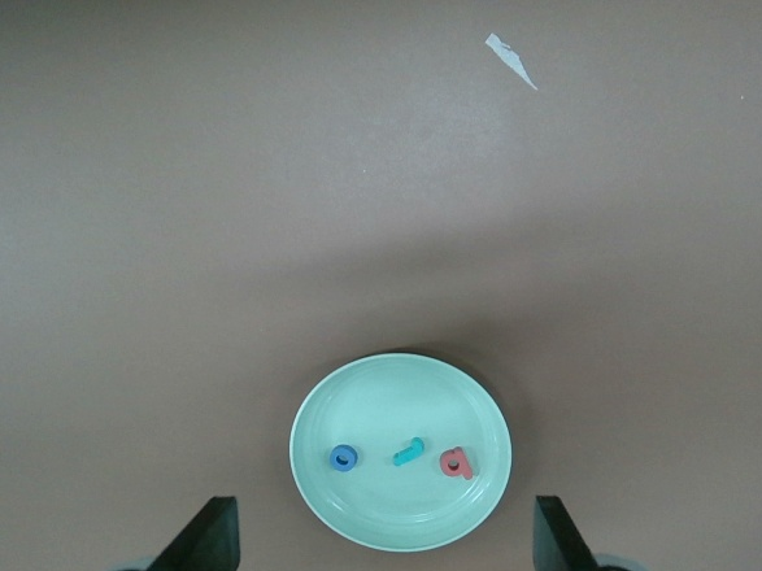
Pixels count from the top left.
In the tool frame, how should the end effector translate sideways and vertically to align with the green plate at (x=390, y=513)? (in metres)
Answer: 0.018m left; 0.154m down.
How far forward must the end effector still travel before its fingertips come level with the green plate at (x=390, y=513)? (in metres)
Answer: 0.306m forward.
